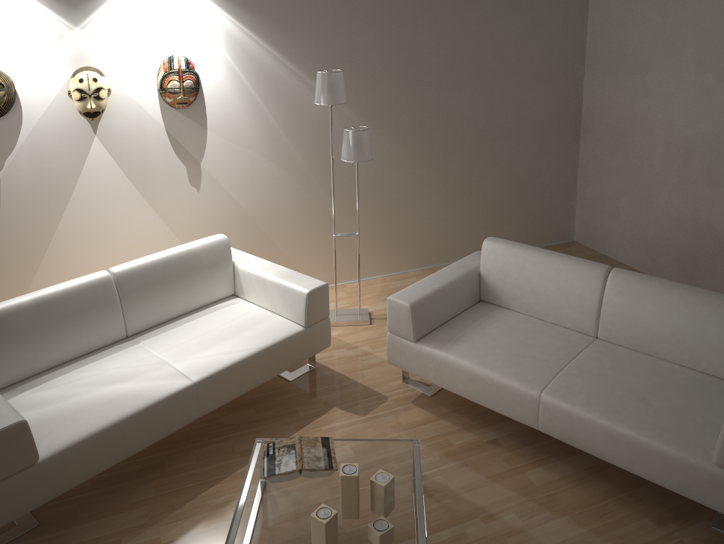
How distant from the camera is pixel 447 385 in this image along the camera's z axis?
11.0 feet

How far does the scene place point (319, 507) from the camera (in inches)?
94.5

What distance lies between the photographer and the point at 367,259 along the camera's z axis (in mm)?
5050

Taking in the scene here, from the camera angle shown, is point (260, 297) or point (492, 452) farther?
point (260, 297)

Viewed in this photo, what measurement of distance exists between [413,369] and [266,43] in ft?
7.48

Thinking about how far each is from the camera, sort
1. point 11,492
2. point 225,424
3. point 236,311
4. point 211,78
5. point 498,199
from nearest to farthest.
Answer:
point 11,492 → point 225,424 → point 236,311 → point 211,78 → point 498,199

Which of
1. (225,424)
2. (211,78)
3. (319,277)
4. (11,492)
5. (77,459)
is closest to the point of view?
(11,492)

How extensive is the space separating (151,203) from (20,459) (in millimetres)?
2014

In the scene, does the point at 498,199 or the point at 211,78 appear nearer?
the point at 211,78

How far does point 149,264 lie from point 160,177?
88cm

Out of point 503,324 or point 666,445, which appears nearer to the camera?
point 666,445

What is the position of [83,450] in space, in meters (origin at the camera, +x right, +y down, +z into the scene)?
(-1.12, 0.70, 2.78)

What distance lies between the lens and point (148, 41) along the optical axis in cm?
387

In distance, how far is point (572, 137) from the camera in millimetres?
5418

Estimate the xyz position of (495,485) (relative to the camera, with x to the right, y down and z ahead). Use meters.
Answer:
(0.59, 0.92, 3.06)

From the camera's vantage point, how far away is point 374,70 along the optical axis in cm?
451

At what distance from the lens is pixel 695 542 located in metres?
2.75

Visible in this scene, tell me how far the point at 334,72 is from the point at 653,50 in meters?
2.45

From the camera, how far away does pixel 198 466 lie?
10.5 feet

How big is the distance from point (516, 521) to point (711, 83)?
3.11m

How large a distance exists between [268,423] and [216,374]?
0.45 meters

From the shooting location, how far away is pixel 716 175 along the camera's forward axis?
14.2 feet

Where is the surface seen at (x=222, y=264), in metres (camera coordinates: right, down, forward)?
(-0.81, -0.05, 3.86)
